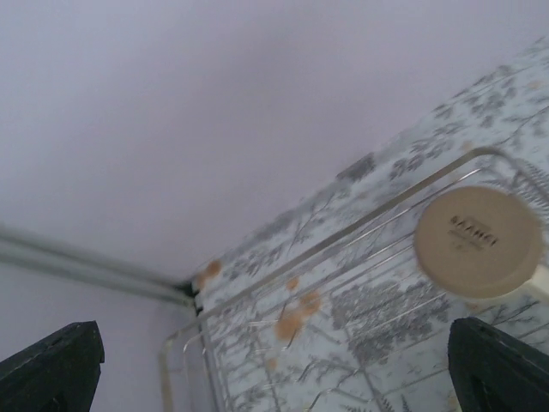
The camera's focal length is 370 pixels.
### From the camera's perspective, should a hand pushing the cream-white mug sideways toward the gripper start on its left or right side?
right

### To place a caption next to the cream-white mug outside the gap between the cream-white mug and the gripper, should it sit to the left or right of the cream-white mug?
right

